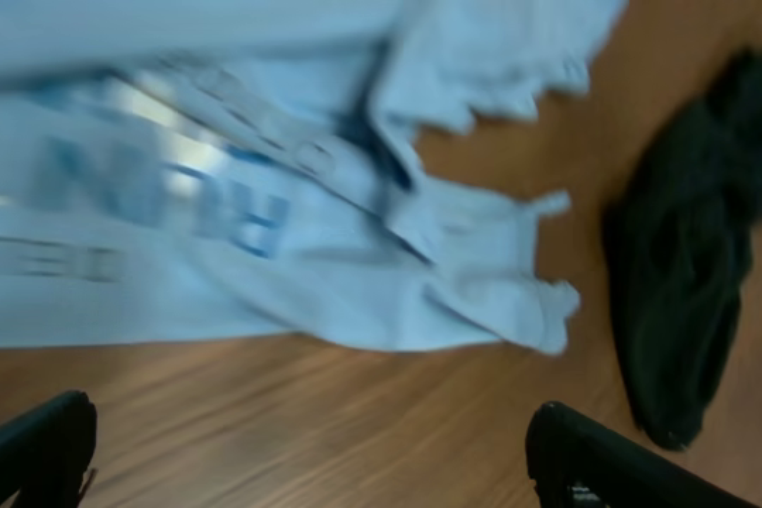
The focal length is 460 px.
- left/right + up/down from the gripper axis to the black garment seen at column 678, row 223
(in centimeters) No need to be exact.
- 28 cm to the right and 6 cm down.
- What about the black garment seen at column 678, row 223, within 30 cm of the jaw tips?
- No.
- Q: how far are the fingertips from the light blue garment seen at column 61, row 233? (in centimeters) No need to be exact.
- 14 cm.
